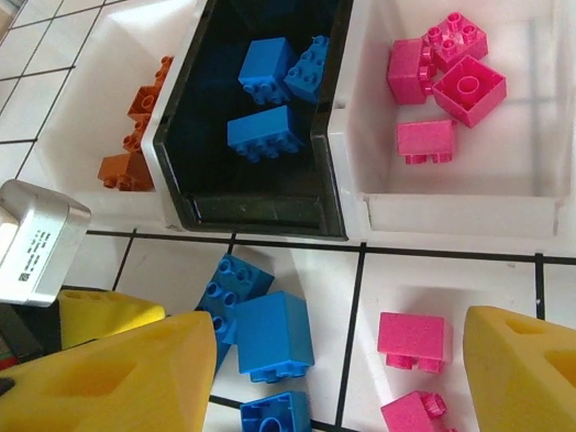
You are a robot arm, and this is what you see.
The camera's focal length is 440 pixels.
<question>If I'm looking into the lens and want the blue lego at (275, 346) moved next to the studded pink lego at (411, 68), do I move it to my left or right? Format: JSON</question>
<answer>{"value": "left"}</answer>
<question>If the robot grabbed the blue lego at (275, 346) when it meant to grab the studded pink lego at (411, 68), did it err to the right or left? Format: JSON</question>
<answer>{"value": "left"}</answer>
